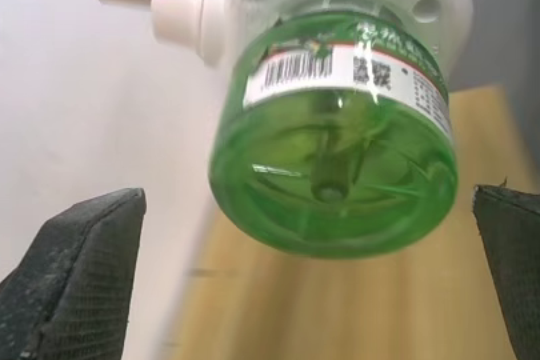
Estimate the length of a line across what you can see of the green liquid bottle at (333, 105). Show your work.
Physical size ≈ 5.2 cm
Opposite edges: (333, 10), (333, 258)
Size in pixels = 258 - 10 = 248 px
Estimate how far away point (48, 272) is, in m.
0.066
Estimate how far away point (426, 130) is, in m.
0.093
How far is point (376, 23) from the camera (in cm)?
10.1
